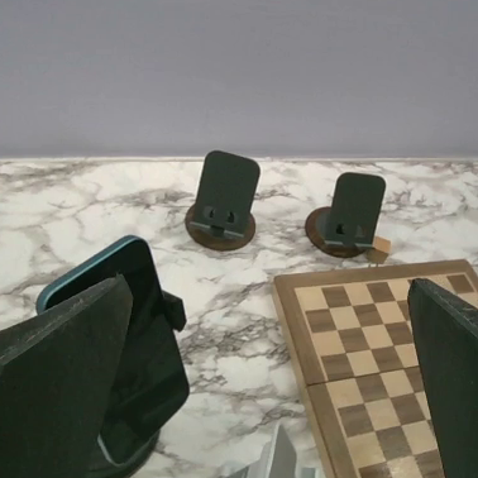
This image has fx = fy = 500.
To center on the chessboard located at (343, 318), the arm must translate right.
For the fingertips to be even with the chessboard, the arm must advance 21.1 cm.
